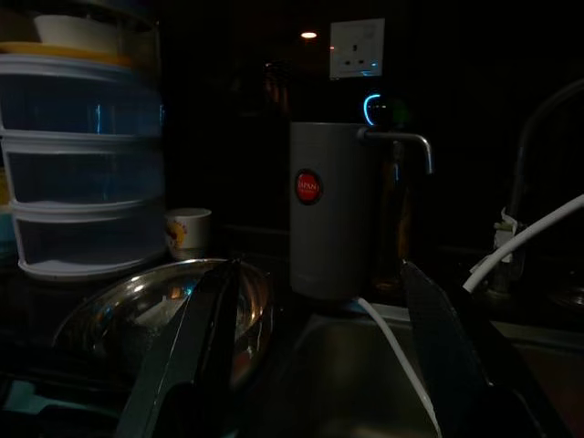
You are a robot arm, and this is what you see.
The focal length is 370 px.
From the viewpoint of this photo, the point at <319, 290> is 51.2 cm away.
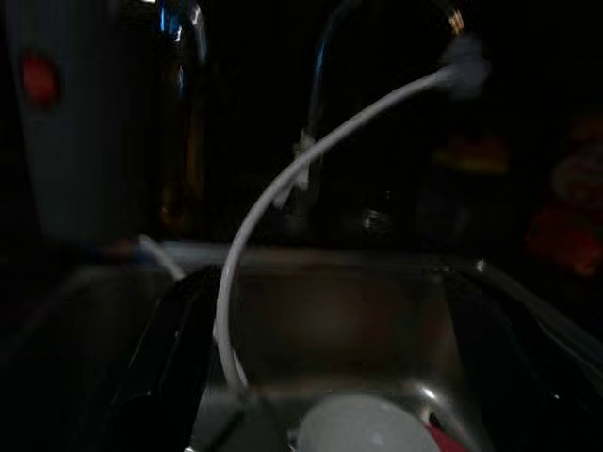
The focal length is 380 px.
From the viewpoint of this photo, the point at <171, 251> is 44.0 cm away.
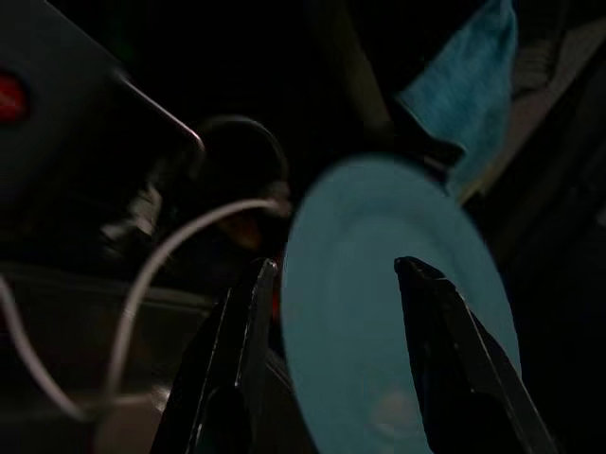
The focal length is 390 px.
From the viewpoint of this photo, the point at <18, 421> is 45.3 cm away.
